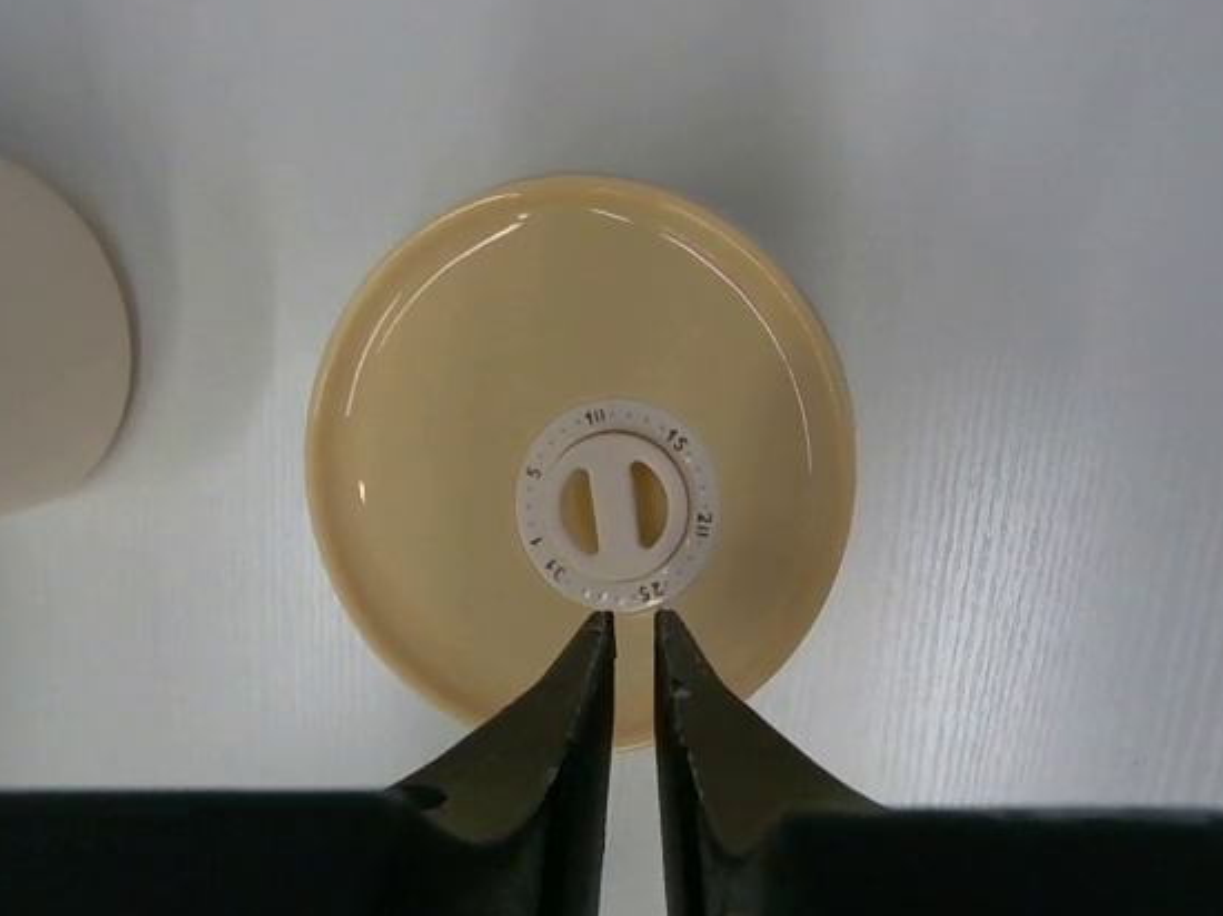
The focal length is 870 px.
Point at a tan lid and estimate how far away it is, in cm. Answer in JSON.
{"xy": [559, 296], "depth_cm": 17.0}
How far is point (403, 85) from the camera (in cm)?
23.9
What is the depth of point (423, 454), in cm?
18.2
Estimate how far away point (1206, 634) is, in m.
0.222
